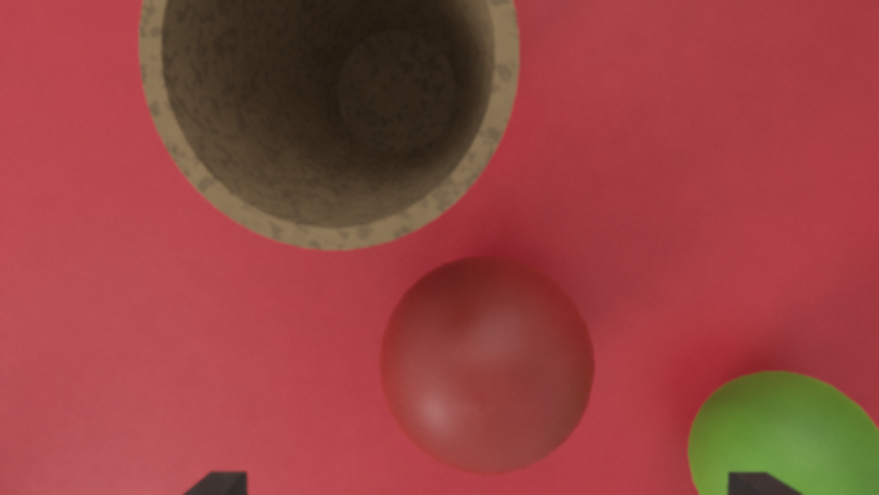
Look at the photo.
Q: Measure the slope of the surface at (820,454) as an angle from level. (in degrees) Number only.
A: 36
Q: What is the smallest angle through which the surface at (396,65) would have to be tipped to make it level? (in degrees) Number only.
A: 0
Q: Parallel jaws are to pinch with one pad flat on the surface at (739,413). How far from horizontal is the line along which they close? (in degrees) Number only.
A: 15
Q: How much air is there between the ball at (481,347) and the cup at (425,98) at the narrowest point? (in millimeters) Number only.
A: 25
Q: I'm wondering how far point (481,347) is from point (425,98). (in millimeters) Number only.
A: 92
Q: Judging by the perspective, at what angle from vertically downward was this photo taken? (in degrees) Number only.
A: 11
